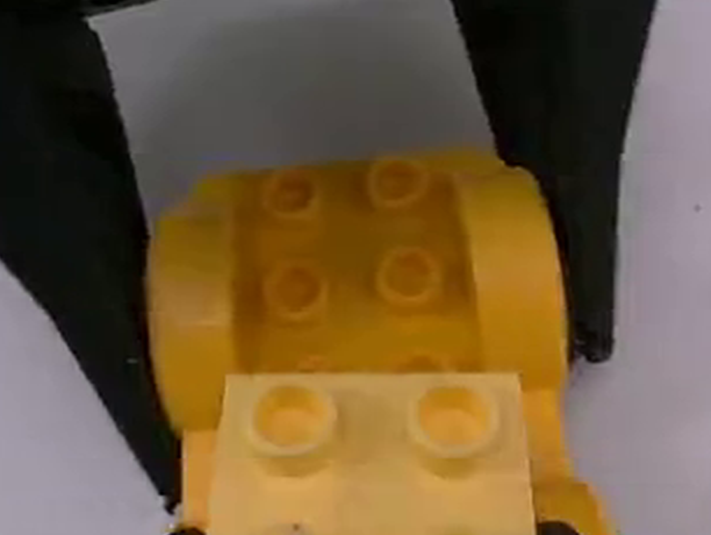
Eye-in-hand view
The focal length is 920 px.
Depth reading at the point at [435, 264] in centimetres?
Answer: Approx. 13.0 cm
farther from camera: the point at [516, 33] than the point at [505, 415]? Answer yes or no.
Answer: Yes
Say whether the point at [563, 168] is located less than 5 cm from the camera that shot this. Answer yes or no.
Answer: No
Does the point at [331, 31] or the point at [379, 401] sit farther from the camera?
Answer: The point at [331, 31]
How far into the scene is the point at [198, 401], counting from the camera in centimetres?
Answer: Approx. 12.1 cm
